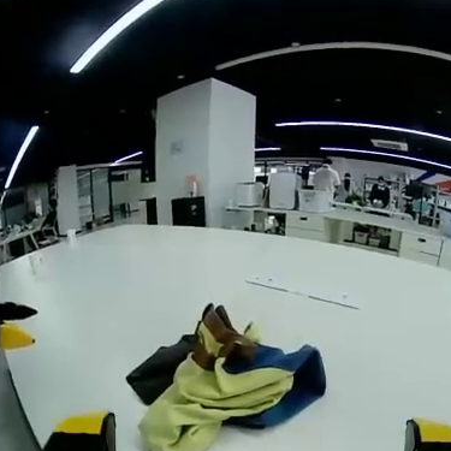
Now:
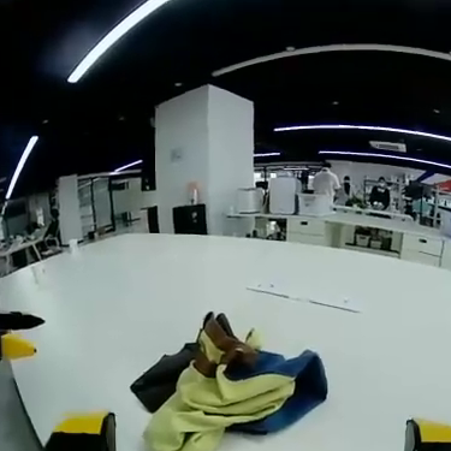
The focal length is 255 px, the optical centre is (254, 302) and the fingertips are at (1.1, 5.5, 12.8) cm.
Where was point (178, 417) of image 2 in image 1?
[175, 410]
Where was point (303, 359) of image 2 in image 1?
[302, 354]
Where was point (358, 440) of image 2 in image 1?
[357, 436]
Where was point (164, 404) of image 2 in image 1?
[160, 396]
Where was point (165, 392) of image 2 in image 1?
[161, 384]
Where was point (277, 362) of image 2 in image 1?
[276, 356]
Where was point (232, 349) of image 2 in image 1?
[231, 341]
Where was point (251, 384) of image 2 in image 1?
[250, 377]
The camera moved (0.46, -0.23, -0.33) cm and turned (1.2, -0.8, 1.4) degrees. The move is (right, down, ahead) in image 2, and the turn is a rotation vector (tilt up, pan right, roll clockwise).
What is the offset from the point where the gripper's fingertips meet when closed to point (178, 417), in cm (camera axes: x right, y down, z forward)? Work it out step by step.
In image 1: (175, 410)
Lens distortion: too large to triangulate
Depth ≈ 23.8 cm
Right of the camera ≈ -7.9 cm
Down from the camera ≈ 12.1 cm
Offset = (right, down, depth) − fingertips = (-7.9, 12.1, 23.8) − (1.1, 5.5, 12.8) = (-9.0, 6.6, 11.0) cm
Would the fingertips close on that exact spot? no
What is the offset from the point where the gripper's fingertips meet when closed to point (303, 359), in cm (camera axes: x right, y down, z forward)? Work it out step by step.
In image 1: (302, 354)
Lens distortion: small
Corrected for the turn = (302, 354) rotated by (-1.2, 0.8, -1.4) degrees = (307, 358)
Parallax in x = 307 − 303 = 4 px, too small to triangulate
Depth ≈ 30.0 cm
Right of the camera ≈ 5.9 cm
Down from the camera ≈ 7.0 cm
Offset = (right, down, depth) − fingertips = (5.9, 7.0, 30.0) − (1.1, 5.5, 12.8) = (4.8, 1.5, 17.2) cm
Would the fingertips close on that exact spot? no
